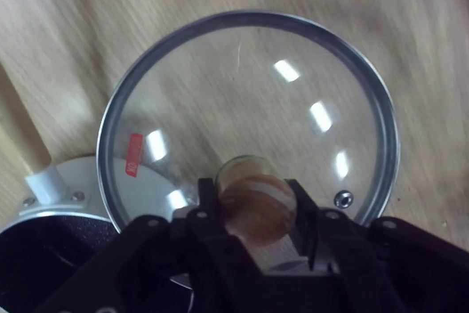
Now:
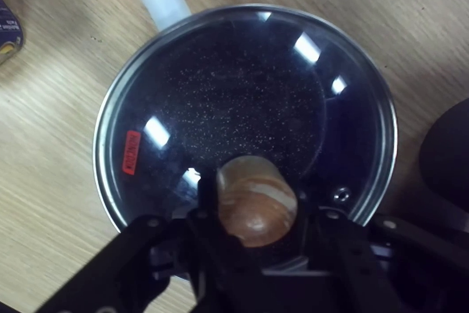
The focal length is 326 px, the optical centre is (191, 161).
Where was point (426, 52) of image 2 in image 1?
hidden
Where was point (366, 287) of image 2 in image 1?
on the gripper
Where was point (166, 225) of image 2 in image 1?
on the gripper
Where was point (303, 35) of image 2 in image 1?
hidden
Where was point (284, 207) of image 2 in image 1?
moved
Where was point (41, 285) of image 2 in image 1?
out of view
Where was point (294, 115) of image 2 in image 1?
moved
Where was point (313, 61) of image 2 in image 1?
hidden
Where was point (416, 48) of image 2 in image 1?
hidden
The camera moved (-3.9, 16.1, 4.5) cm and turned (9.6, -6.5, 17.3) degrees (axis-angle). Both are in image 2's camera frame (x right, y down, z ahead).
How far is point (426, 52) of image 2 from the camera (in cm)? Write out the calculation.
Same point in image 1: hidden, so can't triangulate
Depth ≈ 25.1 cm
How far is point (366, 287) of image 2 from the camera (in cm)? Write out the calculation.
Same point in image 1: it moves with the camera, so can't triangulate
Depth ≈ 8.0 cm
